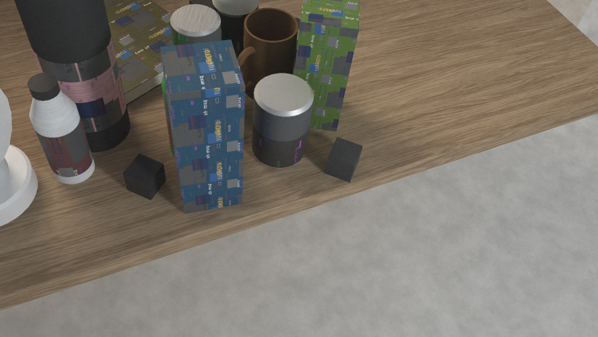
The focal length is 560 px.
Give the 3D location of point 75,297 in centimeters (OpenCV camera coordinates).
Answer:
(-53.9, 31.2, 134.2)

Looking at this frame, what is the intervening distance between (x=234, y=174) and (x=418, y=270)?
0.949 metres

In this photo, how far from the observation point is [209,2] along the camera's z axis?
2.976ft

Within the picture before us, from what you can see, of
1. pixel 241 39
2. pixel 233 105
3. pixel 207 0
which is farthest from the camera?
pixel 207 0

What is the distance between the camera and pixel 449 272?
1.481 meters

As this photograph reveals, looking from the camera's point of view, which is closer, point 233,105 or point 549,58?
point 233,105

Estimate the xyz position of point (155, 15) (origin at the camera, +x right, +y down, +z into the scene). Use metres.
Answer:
(-0.227, -0.242, 0.880)

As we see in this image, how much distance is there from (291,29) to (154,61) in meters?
0.209

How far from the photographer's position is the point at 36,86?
0.593 m

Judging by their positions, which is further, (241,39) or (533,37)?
(533,37)

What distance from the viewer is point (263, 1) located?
968 mm

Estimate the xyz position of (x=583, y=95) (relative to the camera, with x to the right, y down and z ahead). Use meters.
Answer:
(0.459, -0.118, 0.896)

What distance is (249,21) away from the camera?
0.766 meters

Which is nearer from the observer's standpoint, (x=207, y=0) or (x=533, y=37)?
(x=207, y=0)

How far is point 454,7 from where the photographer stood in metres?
1.009

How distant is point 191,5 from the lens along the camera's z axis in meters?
0.747

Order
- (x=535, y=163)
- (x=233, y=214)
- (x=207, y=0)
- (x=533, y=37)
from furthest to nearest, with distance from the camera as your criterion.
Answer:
(x=535, y=163), (x=533, y=37), (x=207, y=0), (x=233, y=214)

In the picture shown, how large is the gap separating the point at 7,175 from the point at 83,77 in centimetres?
15.1

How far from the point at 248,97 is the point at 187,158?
241 millimetres

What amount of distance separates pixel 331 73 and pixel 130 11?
1.227 feet

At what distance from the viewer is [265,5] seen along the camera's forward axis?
96.2 cm

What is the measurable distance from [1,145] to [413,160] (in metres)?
0.515

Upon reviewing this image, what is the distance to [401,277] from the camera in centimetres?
145.9
